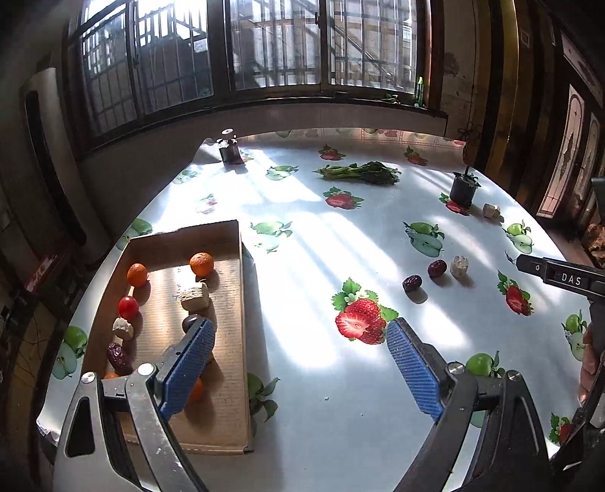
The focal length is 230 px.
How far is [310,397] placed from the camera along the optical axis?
0.617 ft

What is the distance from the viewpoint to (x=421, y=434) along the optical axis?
14.6 cm

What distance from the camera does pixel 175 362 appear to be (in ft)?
0.24

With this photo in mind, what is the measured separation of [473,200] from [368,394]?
52.7cm

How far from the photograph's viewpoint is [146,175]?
131.8 centimetres

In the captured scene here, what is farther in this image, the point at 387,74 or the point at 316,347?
the point at 387,74

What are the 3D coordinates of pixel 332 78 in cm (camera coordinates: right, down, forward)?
(18.3, -103.5, 106.9)

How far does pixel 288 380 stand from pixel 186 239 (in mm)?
256

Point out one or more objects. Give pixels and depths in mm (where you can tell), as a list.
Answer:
- red tomato (127, 307): 231 mm
- shallow cardboard box (237, 288)
- black pot (463, 188): 402 mm
- small dark bottle (230, 150): 601 mm
- pale round chunk (458, 266): 274 mm

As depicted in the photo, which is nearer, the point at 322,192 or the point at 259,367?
the point at 259,367

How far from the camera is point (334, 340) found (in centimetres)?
23.3

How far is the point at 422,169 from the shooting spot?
1.860ft

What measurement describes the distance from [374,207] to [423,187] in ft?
0.59

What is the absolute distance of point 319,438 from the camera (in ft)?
0.52

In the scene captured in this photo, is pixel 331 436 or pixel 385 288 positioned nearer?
pixel 331 436

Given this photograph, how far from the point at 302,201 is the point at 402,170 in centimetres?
31.4

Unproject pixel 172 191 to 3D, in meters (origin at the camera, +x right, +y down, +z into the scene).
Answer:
(-0.312, -0.153, 0.487)

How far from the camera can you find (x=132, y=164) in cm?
124.5
